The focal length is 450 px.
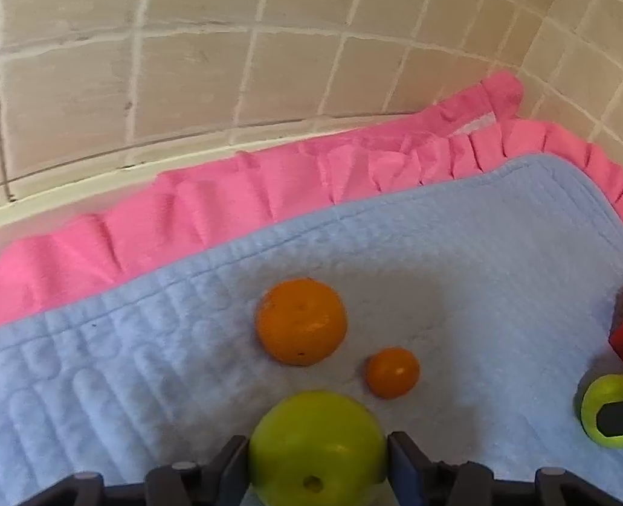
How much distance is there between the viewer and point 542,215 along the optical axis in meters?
0.403

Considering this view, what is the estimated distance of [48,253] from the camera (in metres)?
0.199

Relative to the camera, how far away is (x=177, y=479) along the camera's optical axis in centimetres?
9.0

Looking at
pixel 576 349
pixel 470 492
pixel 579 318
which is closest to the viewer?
pixel 470 492

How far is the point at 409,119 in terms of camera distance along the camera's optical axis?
1.260 ft

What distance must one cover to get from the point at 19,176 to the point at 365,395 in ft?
0.726

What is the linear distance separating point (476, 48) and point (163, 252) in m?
0.360

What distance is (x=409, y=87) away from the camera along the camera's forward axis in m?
0.382

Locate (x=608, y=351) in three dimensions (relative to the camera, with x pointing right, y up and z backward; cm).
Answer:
(23.4, -6.7, -29.1)

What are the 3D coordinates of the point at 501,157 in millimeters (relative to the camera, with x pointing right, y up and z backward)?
(194, 105, -431)

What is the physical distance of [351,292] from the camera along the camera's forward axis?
0.253 meters

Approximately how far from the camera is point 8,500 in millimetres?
120

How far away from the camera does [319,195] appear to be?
302 millimetres

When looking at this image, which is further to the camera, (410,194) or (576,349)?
(410,194)

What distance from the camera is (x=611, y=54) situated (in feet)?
1.248

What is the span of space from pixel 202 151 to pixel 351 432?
0.718ft

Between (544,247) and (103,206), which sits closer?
(103,206)

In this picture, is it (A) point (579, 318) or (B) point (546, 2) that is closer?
(A) point (579, 318)

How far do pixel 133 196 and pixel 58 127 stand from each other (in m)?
0.062

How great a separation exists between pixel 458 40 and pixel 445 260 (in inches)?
8.86

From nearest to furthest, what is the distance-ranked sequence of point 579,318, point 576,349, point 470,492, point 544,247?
1. point 470,492
2. point 576,349
3. point 579,318
4. point 544,247

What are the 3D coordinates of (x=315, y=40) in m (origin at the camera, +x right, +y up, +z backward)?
(0.002, 0.148, -0.286)

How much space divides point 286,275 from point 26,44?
18.8 centimetres
